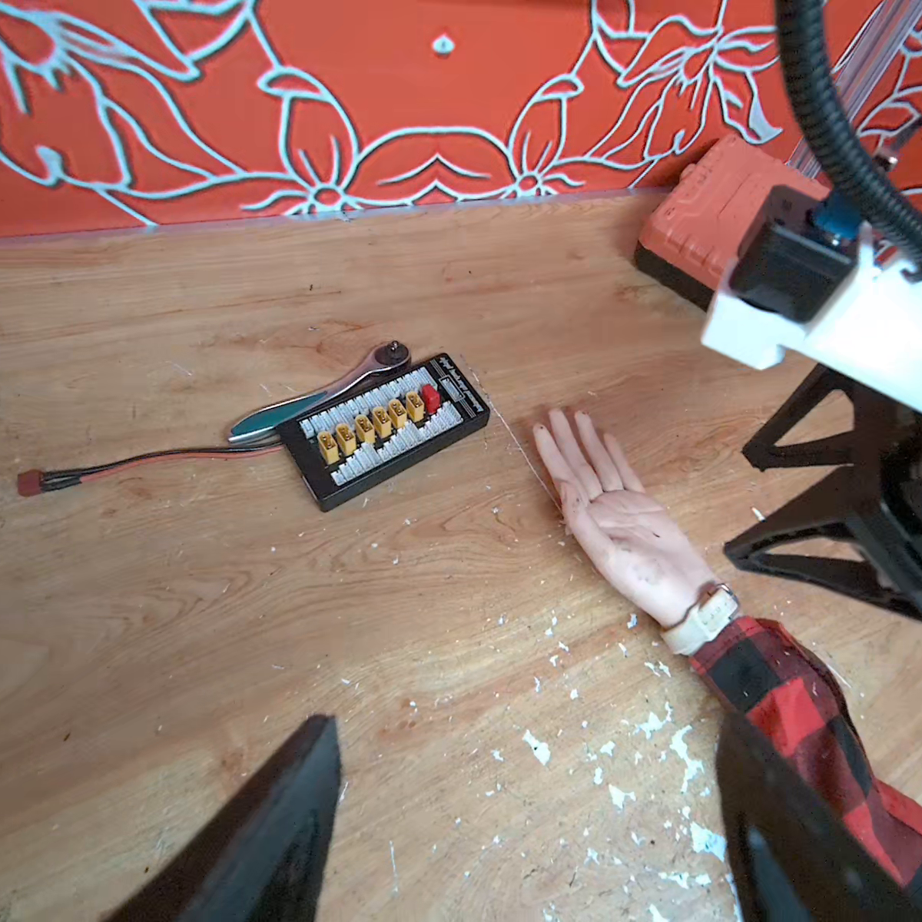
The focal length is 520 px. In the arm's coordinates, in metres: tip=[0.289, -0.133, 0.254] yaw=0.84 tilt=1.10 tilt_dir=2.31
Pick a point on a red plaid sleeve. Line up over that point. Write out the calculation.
Red plaid sleeve: at (754, 664)
Going straight down, the gripper lands at: (437, 806)
Offset right in the picture ≈ 0.181 m
Offset up in the picture ≈ 0.067 m
Picture right, in the arm's axes = (cos(yaw), sin(yaw)) = (cos(0.84), sin(0.84)) = (0.667, 0.745)
Picture up, in the arm's axes = (-sin(yaw), cos(yaw)) = (-0.745, 0.667)
Move = offset right × picture right + offset up × picture up = 0.181 × (0.667, 0.745) + 0.067 × (-0.745, 0.667) = (0.071, 0.180) m
New position = tip + move = (0.289, -0.133) + (0.071, 0.180) = (0.360, 0.047) m
Distance to move = √(0.071² + 0.180²) = 0.193 m
Lined up to begin with (within 0.02 m)? 0.193 ≥ 0.02, so no
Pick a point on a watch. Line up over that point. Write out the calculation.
Watch: at (708, 616)
Going straight down, the gripper lands at: (437, 806)
Offset right in the picture ≈ 0.160 m
Offset up in the picture ≈ 0.095 m
Picture right, in the arm's axes = (cos(yaw), sin(yaw)) = (cos(0.84), sin(0.84)) = (0.667, 0.745)
Picture up, in the arm's axes = (-sin(yaw), cos(yaw)) = (-0.745, 0.667)
Move = offset right × picture right + offset up × picture up = 0.160 × (0.667, 0.745) + 0.095 × (-0.745, 0.667) = (0.036, 0.183) m
New position = tip + move = (0.289, -0.133) + (0.036, 0.183) = (0.325, 0.050) m
Distance to move = √(0.036² + 0.183²) = 0.187 m
Lined up to begin with (within 0.02 m)? 0.187 ≥ 0.02, so no
